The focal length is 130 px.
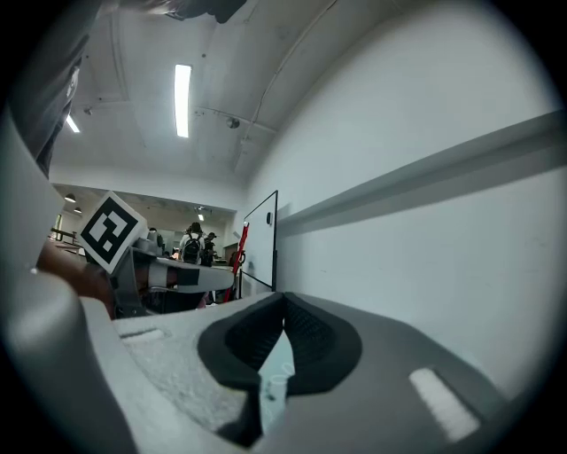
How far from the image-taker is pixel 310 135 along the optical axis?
45.10 inches

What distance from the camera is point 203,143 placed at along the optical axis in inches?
88.46

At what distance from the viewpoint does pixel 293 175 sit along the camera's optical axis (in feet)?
4.340

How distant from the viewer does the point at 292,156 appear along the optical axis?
4.582 feet

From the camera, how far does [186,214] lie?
447.3 cm

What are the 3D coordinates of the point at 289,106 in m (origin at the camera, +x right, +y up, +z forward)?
(0.060, 1.731, 1.568)

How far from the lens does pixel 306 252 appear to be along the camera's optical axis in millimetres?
1241

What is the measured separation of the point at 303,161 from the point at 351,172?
23.41 inches

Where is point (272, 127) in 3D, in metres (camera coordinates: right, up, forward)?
(-0.211, 1.649, 1.936)

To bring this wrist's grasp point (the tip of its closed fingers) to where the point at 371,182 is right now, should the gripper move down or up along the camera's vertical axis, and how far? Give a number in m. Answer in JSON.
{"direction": "up", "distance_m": 0.288}

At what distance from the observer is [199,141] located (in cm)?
218.9

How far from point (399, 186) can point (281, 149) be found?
1.576m

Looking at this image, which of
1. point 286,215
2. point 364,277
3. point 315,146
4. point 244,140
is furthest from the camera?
point 244,140

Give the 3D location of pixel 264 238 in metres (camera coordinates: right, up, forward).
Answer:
(-0.211, -0.124, 1.356)

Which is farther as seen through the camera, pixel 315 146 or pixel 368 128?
pixel 315 146

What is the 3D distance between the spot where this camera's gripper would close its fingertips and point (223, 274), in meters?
0.089

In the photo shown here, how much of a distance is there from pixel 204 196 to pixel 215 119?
64.06 inches

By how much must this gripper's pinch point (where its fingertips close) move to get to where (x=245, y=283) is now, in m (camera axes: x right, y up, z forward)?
(-0.866, -1.222, 2.680)

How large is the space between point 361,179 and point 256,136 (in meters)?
2.205

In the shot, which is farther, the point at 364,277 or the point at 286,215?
the point at 286,215

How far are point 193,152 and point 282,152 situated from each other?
7.494 ft

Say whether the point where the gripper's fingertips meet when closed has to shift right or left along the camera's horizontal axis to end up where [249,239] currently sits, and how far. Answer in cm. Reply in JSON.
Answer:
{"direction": "left", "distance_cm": 49.5}

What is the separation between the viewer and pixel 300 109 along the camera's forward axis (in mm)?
1401

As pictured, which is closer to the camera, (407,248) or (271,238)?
(407,248)

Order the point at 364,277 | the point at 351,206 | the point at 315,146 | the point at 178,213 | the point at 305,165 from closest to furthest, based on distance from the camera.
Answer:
the point at 364,277 → the point at 351,206 → the point at 315,146 → the point at 305,165 → the point at 178,213

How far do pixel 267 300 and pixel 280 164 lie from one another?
1784 mm

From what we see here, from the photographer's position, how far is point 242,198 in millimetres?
3154
